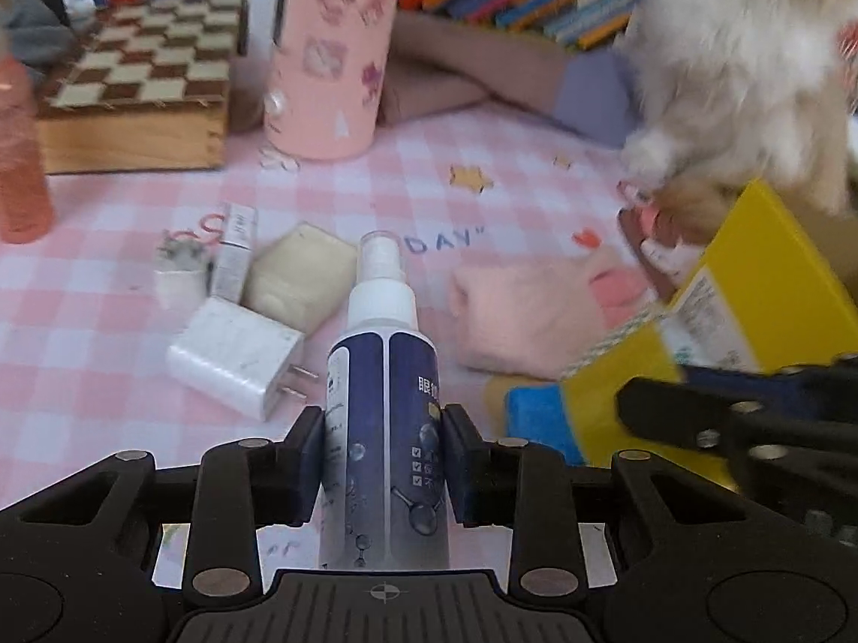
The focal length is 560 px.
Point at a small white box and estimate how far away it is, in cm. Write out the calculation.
Position in the image: (235, 245)
Edge pixels: (223, 299), (246, 206)
Apparent size = √((246 − 223)² + (299 − 206)²) = 96 px
Physical size ≈ 4.6 cm
Distance from the camera = focal length × physical size ÷ apparent size = 560 × 4.6 ÷ 96 = 26.8 cm
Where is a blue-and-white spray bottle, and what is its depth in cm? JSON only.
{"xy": [381, 426], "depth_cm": 13.0}
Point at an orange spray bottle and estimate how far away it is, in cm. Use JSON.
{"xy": [4, 133], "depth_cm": 24.1}
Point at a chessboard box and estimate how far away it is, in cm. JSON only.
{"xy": [137, 87], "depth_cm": 34.8}
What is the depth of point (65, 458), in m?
0.211
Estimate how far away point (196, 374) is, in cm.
23.7
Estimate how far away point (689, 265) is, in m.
0.401
